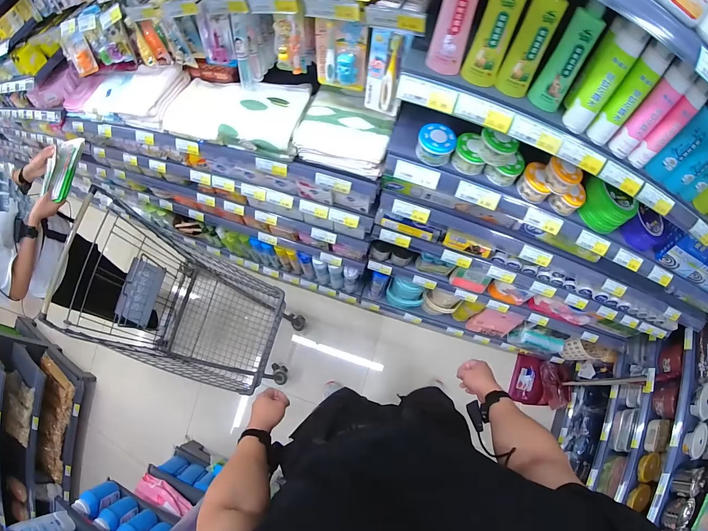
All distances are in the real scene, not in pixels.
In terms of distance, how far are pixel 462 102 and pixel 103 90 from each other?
106.9 cm

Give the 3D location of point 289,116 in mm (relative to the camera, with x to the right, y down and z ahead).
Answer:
(-143, -327, 681)

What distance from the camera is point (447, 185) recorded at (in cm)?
61.3

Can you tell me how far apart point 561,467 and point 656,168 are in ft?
1.597

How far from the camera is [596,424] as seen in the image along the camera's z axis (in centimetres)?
119.1

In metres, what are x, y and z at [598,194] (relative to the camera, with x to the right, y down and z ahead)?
(0.477, -0.137, 0.520)

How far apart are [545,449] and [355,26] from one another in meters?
0.763

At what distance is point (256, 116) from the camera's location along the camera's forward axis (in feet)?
2.257

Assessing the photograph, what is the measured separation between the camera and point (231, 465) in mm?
467

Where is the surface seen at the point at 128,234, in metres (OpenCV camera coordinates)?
(-0.825, -0.109, 1.023)

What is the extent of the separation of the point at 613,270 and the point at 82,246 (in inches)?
67.33

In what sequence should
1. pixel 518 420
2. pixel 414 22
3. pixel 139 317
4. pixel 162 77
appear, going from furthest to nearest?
pixel 139 317 > pixel 162 77 > pixel 518 420 > pixel 414 22

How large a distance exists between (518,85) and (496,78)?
0.033 metres

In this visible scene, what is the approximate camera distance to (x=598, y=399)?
4.229ft

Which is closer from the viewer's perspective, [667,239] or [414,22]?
[414,22]

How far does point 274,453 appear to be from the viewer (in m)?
0.614

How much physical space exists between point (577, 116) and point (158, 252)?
4.486 feet

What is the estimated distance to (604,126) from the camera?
1.161 feet

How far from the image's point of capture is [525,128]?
1.330 feet

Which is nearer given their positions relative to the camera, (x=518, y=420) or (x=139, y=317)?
(x=518, y=420)

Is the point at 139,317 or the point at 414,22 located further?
the point at 139,317

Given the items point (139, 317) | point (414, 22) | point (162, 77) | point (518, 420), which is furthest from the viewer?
point (139, 317)

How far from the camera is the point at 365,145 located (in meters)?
0.671
